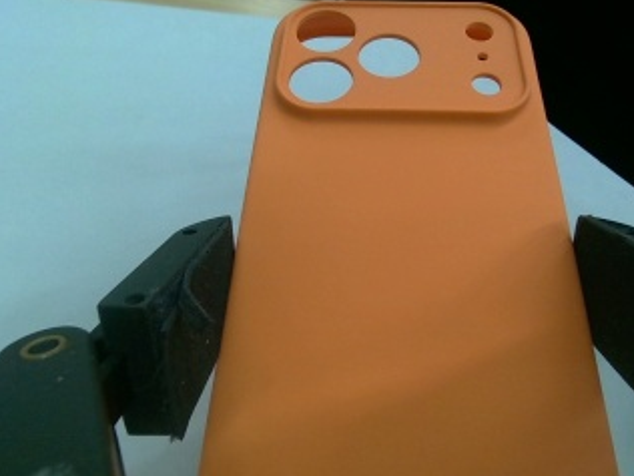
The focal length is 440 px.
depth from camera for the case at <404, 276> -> about 8.0 cm
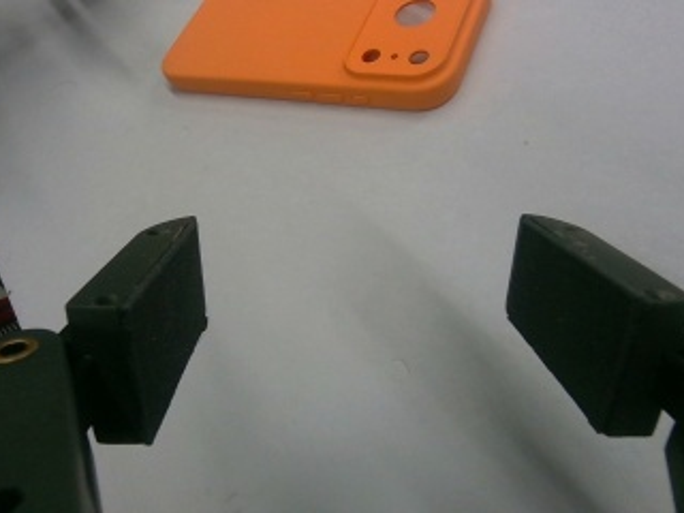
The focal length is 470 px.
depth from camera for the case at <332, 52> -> about 19.9 cm
